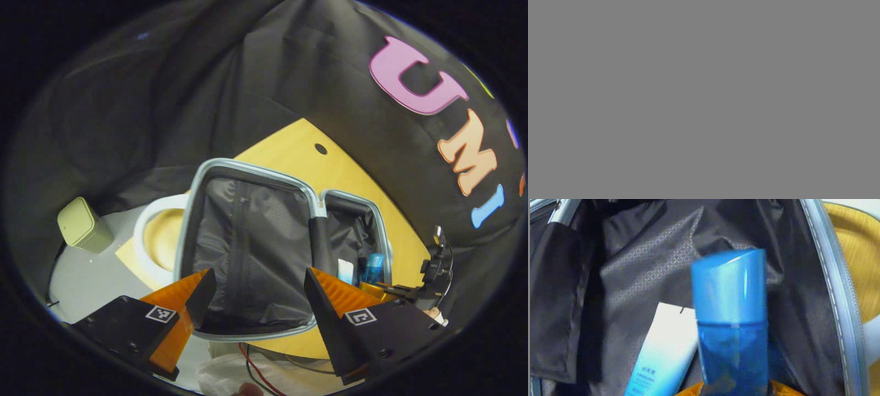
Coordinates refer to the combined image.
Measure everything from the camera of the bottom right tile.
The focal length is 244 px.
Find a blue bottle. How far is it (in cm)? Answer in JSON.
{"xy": [731, 344], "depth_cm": 10.5}
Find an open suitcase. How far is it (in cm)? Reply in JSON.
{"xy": [826, 231], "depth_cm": 12.9}
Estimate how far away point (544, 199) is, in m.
0.240
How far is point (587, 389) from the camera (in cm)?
18.9
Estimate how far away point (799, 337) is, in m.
0.148
